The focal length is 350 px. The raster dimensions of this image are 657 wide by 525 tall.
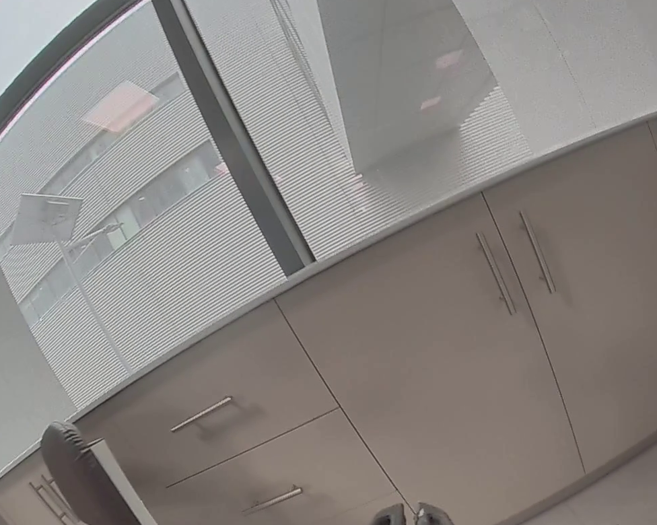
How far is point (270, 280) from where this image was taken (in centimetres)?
102.0

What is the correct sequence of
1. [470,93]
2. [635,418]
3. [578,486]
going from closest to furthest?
[635,418] → [578,486] → [470,93]

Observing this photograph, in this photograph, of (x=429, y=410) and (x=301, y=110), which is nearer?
(x=429, y=410)

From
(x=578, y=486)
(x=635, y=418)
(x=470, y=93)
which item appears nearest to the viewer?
(x=635, y=418)

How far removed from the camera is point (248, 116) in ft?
3.43

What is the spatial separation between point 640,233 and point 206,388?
842 millimetres

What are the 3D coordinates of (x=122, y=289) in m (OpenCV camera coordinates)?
(-0.681, 0.066, 1.095)

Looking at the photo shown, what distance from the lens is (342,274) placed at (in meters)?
0.55

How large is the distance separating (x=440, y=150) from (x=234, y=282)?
2.377ft

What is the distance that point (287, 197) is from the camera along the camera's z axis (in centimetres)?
105.6

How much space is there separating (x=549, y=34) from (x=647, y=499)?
3.696 ft

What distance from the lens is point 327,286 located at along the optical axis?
1.821 feet

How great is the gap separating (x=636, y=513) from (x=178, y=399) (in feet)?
3.28

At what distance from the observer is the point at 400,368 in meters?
0.55

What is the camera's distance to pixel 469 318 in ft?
1.75

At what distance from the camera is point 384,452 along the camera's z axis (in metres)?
0.57

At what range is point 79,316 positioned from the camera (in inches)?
45.55

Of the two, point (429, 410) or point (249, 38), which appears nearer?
point (429, 410)

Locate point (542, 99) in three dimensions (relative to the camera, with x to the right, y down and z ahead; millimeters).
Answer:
(558, -473, 814)

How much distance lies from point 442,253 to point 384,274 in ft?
0.33

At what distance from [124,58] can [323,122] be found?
0.70 meters

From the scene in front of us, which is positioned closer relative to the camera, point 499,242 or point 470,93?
point 499,242

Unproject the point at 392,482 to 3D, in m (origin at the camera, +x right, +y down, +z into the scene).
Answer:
(0.112, 0.422, 0.576)
